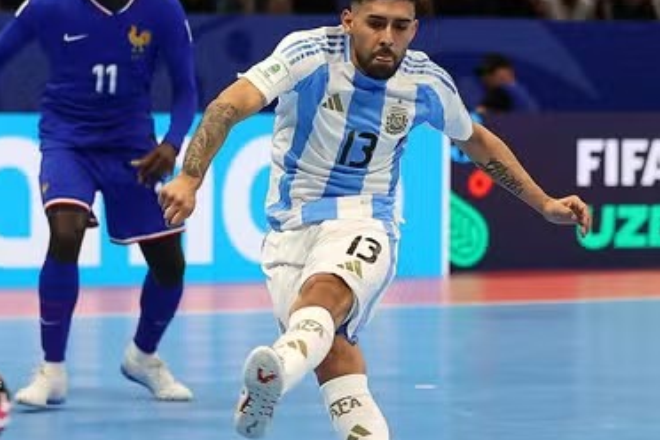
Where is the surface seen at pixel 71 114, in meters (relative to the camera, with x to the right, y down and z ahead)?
(-1.29, -0.53, 12.87)

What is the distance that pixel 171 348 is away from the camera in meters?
15.6

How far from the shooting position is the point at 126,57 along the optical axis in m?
12.9

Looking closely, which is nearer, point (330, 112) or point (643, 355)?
point (330, 112)

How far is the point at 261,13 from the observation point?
860 inches

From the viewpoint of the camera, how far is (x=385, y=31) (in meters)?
9.05

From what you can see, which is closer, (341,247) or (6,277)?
(341,247)

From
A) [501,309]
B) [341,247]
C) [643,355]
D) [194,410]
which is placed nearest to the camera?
[341,247]

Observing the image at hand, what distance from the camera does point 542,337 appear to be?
54.2ft

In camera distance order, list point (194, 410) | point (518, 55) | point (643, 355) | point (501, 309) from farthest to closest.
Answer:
1. point (518, 55)
2. point (501, 309)
3. point (643, 355)
4. point (194, 410)

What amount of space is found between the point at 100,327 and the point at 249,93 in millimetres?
8200

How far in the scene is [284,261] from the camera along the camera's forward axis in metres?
9.33

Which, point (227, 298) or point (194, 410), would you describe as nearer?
point (194, 410)

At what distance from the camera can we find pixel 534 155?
72.6 feet

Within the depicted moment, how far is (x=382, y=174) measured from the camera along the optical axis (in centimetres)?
948

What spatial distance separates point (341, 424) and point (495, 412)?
3.69 m

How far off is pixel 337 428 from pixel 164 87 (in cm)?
1261

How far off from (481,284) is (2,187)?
3.99 m

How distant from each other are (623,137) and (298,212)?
13.5 meters

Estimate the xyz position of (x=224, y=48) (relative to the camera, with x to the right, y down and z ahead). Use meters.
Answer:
(-0.87, -1.41, 21.16)

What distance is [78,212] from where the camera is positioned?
1268 centimetres

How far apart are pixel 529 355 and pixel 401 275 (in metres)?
6.04

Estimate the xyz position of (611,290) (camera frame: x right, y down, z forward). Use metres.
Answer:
(2.24, 0.56, 20.55)
